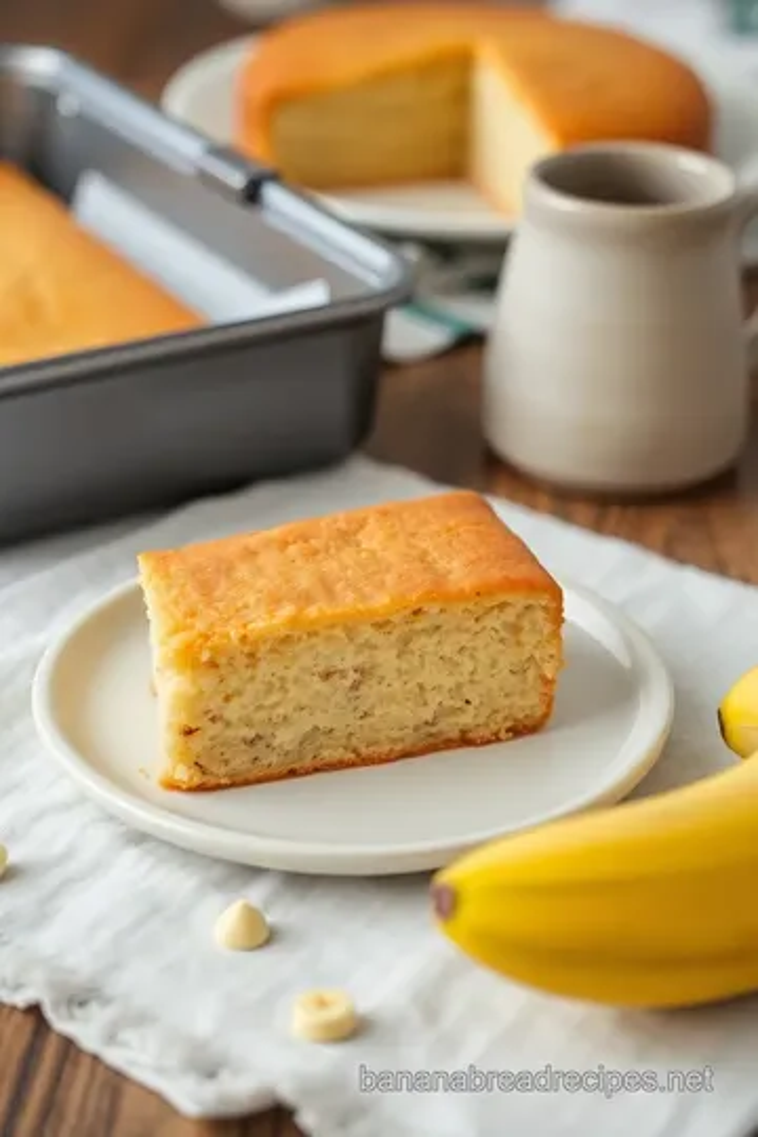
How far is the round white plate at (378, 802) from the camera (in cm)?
66.2
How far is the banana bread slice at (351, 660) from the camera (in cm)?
66.4
